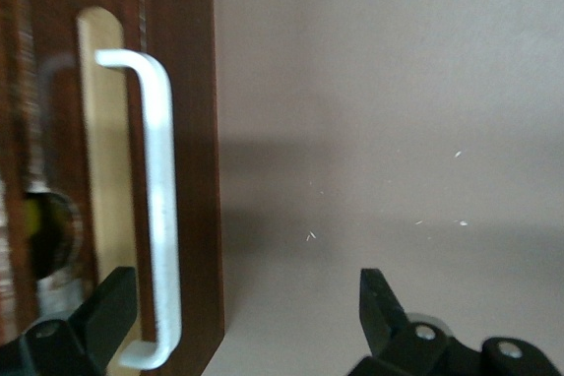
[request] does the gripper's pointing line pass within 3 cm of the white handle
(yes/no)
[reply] no
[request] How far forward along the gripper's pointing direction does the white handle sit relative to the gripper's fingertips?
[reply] 3.3 cm
